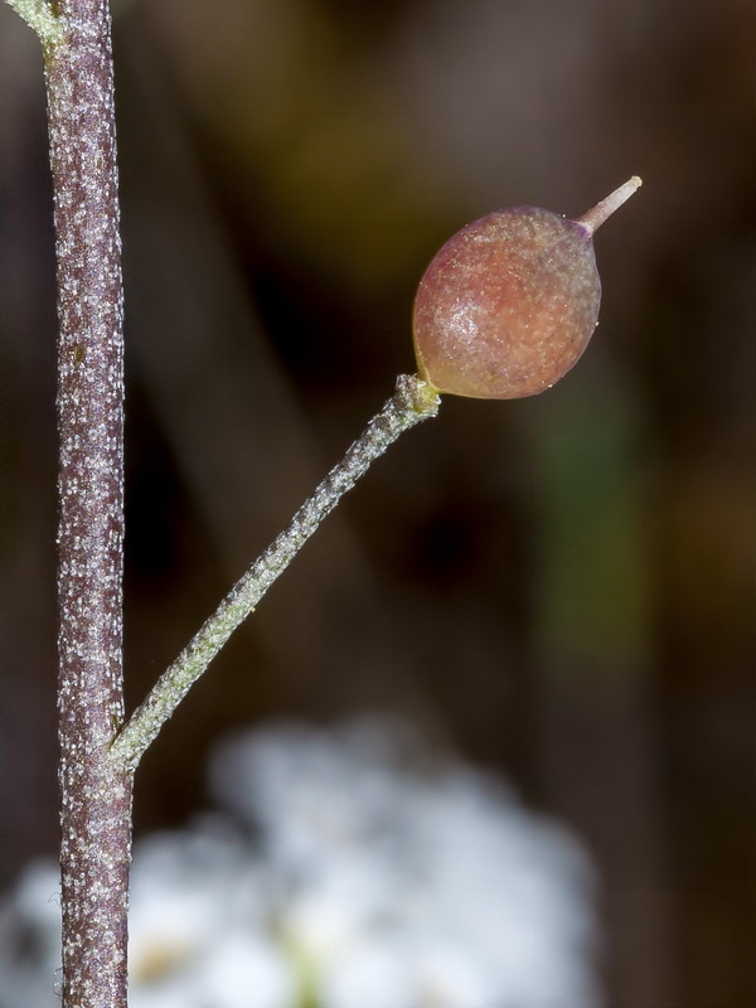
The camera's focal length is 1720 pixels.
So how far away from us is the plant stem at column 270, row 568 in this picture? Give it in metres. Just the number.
0.035
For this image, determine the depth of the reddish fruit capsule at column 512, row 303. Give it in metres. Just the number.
0.035
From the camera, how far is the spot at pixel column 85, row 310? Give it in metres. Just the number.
0.037
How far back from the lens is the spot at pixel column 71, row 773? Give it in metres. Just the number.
0.038
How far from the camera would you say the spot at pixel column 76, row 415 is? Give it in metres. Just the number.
0.037
